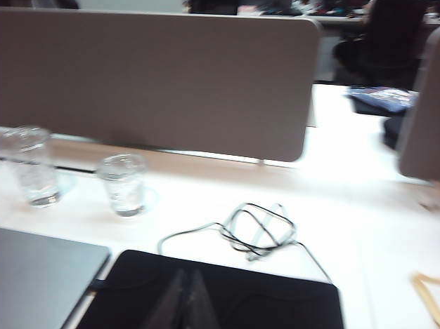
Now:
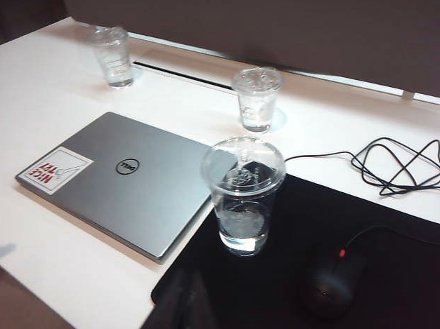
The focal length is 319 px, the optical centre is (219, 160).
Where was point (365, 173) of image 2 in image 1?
[234, 241]
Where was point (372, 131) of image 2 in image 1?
[235, 198]
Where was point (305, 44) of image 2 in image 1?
[168, 126]
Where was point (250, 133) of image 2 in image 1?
[123, 219]
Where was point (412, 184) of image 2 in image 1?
[273, 244]
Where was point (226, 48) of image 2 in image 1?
[93, 133]
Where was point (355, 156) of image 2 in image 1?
[224, 226]
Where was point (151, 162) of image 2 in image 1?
[4, 274]
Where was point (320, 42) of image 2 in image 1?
[181, 124]
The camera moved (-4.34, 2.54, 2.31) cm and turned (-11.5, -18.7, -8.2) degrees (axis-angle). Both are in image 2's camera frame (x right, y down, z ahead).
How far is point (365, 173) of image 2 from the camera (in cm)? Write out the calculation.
In image 1: (234, 241)
Lens distortion: small
With the camera's turn undone = (234, 241) rotated by (11.5, 18.7, 8.2) degrees = (334, 187)
Disparity in x = 334 - 365 = -31 px
Pixels from centre = 334 - 219 = 115 px
Depth = (focal length * move right - pixels from centre * move ahead) / disparity = (319 * (-4.34) - 115 * 2.31) / (-31) = (-1384.46 - 265.65) / (-31) = -1650.11 / (-31) = 53.2 cm
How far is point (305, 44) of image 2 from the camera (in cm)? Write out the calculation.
In image 1: (168, 126)
Lens distortion: small
With the camera's turn undone = (168, 126) rotated by (11.5, 18.7, 8.2) degrees = (284, 59)
Disparity in x = 284 - 305 = -21 px
Pixels from centre = 284 - 219 = 65 px
Depth = (focal length * move right - pixels from centre * move ahead) / disparity = (319 * (-4.34) - 65 * 2.31) / (-21) = (-1384.46 - 150.15) / (-21) = -1534.61 / (-21) = 73.1 cm
